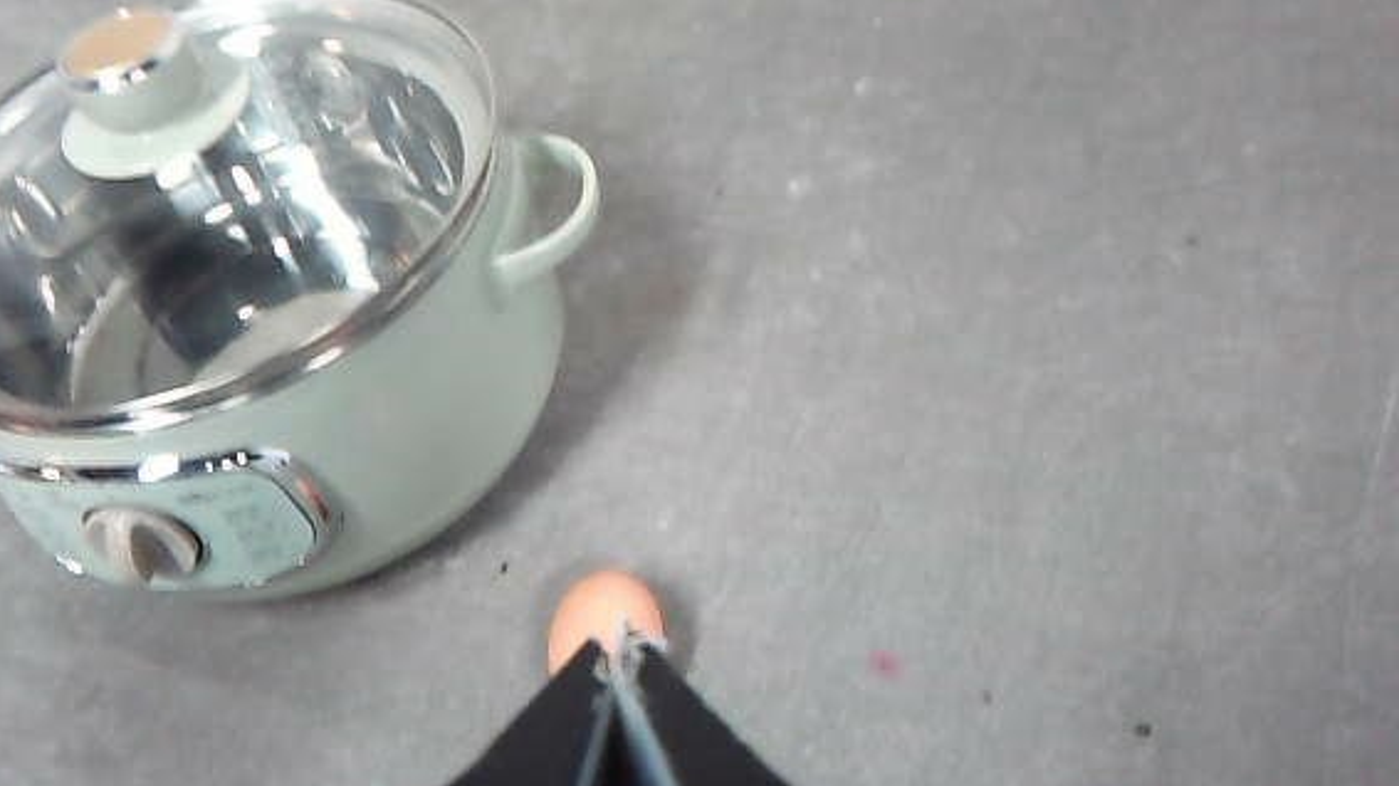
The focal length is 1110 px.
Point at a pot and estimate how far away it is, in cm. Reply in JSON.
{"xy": [221, 292], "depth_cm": 52.6}
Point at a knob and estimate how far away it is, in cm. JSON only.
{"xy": [144, 545], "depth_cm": 38.9}
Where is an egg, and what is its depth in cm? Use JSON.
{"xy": [604, 601], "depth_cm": 40.7}
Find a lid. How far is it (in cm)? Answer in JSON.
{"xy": [238, 174], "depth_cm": 49.6}
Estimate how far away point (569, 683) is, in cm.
11.4
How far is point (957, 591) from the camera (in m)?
0.43
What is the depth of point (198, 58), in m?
0.39
